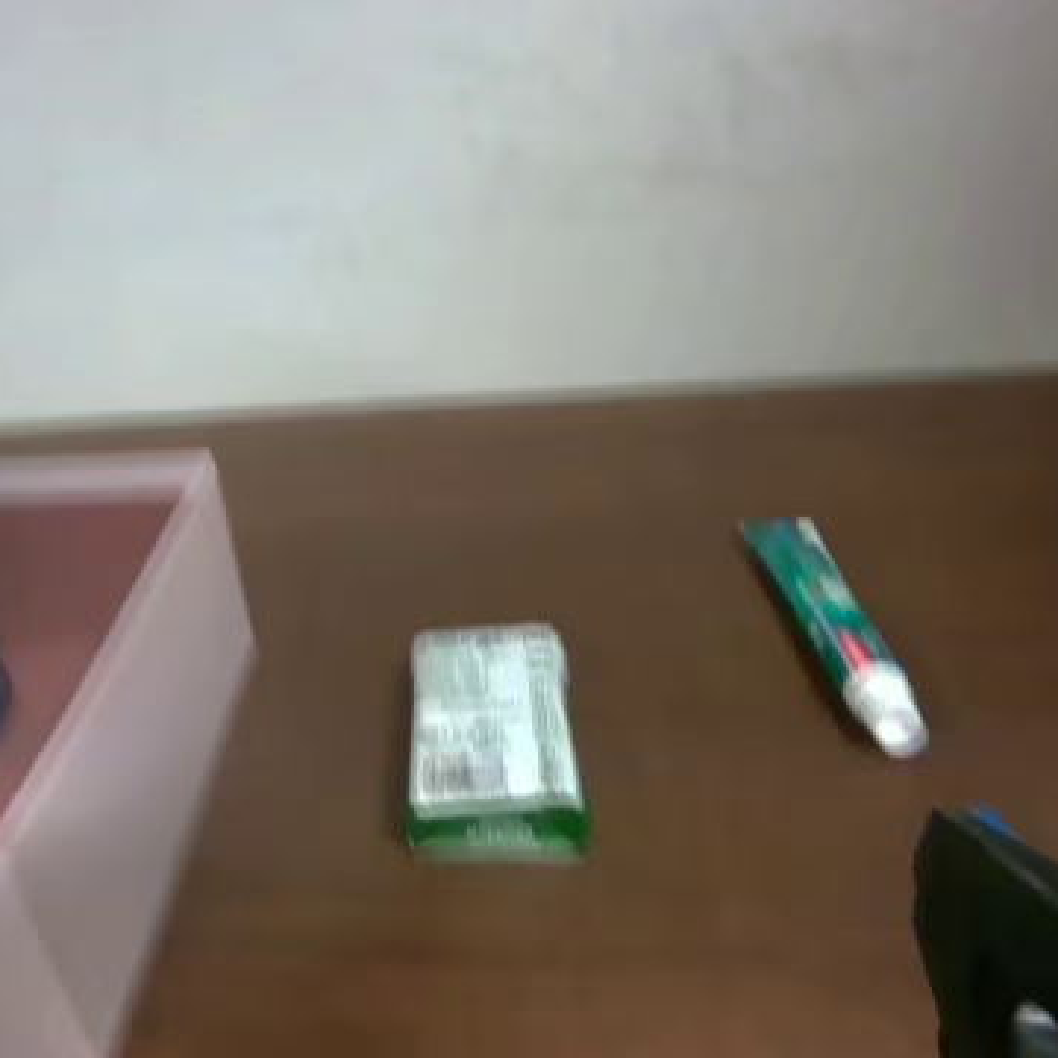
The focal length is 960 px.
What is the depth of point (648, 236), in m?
0.566
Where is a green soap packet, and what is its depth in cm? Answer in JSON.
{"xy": [495, 792], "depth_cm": 29.4}
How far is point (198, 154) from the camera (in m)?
0.558
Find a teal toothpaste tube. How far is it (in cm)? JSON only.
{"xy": [789, 548], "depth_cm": 41.9}
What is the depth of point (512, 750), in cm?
30.7
